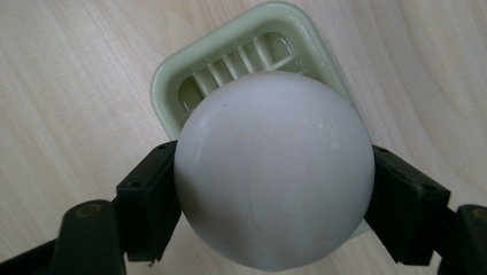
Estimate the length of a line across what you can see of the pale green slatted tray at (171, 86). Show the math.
Physical size ≈ 8.2 cm
Edge pixels: (152, 83), (326, 51)
Apparent size = √((326 − 152)² + (83 − 51)²) = 177 px
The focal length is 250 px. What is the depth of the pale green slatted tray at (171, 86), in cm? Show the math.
Depth = focal length × physical size / apparent size = 250 × 8.2 / 177 = 11.6 cm
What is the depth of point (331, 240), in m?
0.07
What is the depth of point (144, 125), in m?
0.15
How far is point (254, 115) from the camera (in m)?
0.07
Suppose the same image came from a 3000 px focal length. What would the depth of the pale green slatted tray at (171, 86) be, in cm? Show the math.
Depth = focal length × physical size / apparent size = 3000 × 8.2 / 177 = 139.0 cm
